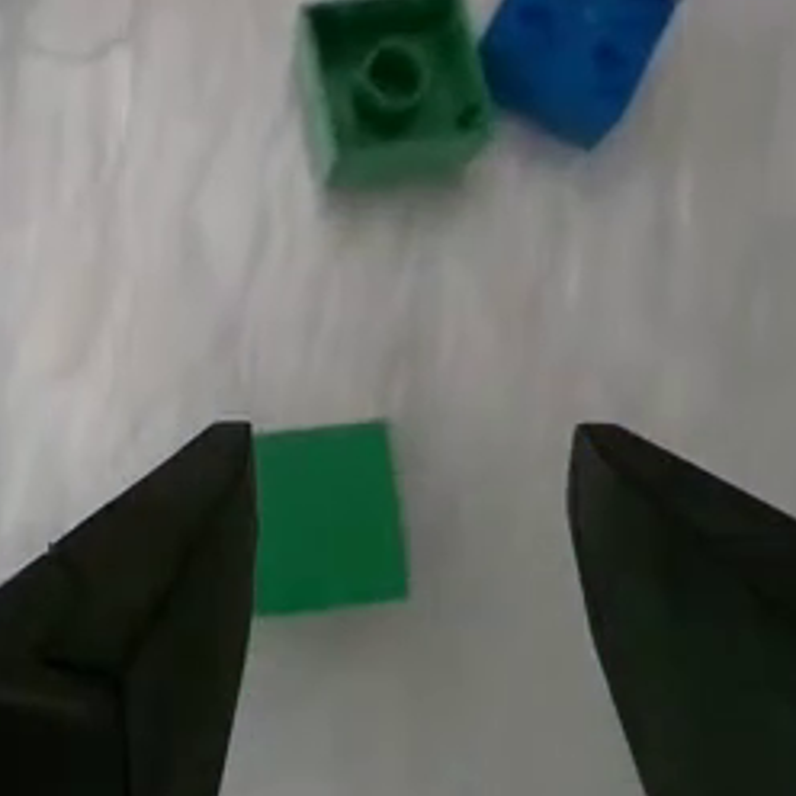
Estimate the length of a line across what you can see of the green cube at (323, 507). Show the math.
True size ≈ 3.0 cm
Endpoints: (316, 430), (334, 608)
Apparent size = sqrt((334 - 316)^2 + (608 - 430)^2) = 179 px
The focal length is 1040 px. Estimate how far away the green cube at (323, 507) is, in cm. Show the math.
Depth = focal length * true size / apparent size = 1040 * 3.0 / 179 = 17.4 cm
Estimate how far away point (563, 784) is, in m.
0.20
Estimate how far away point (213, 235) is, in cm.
21.5
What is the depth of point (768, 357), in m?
0.22
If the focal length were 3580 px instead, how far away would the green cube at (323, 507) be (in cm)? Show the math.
Depth = focal length * true size / apparent size = 3580 * 3.0 / 179 = 60.0 cm
